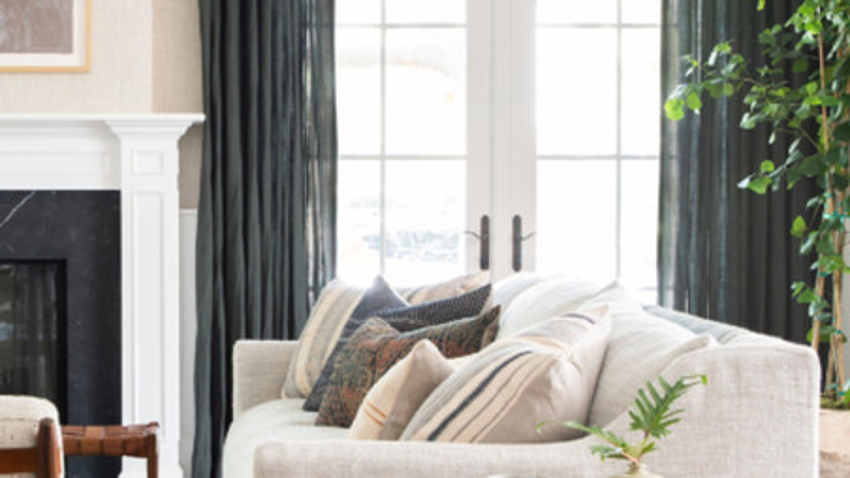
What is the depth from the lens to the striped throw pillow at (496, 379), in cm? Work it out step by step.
Edges: (400, 438), (604, 353)
Physical size parallel to the image plane: about 41.0 cm
Size in the image = sqrt((604 - 400)^2 + (438 - 353)^2) = 221 px
Focal length: about 1610 px
Depth = focal length * physical size / size in the image = 1610 * 41.0 / 221 = 298.7 cm
